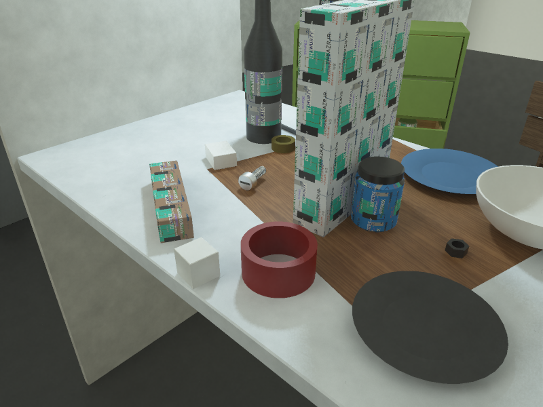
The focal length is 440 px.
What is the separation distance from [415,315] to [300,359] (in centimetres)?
14.8

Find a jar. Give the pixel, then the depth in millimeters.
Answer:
[377, 193], 615 millimeters

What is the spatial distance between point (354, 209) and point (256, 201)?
0.166 metres

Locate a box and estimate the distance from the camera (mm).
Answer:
(170, 202), 655 mm

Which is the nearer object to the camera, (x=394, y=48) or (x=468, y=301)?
(x=468, y=301)

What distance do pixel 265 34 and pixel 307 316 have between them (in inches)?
21.62

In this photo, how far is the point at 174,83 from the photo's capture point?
1.076 m

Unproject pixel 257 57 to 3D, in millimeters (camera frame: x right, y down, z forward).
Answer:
(-26, -278, 835)

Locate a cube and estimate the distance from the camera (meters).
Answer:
[197,262], 0.535 meters

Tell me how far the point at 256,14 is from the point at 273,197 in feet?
1.152

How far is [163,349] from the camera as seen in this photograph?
133.8 centimetres

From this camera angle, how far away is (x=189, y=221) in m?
0.626

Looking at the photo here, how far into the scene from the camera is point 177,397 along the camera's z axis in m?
1.202

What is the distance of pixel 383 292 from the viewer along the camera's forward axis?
0.531m

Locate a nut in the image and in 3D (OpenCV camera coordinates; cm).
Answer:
(457, 248), at (25.3, 6.2, 60.0)

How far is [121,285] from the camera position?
3.892 ft

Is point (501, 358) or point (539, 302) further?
point (539, 302)

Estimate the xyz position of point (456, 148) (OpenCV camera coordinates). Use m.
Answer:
(1.089, -0.326, 2.591)

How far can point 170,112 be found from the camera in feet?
3.560

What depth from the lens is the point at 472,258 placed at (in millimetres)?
604

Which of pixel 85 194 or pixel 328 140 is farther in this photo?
pixel 85 194
